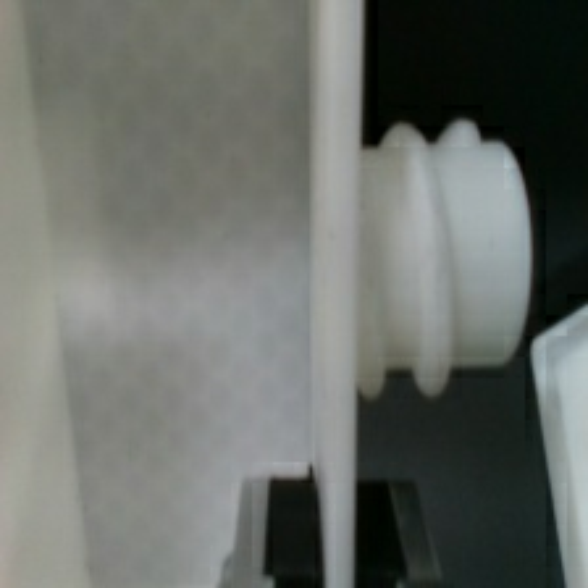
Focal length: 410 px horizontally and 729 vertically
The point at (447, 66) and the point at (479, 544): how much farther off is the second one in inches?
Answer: 0.9
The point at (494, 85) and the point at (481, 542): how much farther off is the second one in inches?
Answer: 0.8
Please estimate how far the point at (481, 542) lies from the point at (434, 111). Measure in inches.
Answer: 2.6
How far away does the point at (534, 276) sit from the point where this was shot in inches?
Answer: 3.9
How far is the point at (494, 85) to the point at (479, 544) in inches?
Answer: 2.7
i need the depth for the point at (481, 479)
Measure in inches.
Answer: 4.3
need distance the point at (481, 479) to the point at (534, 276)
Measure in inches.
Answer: 1.3
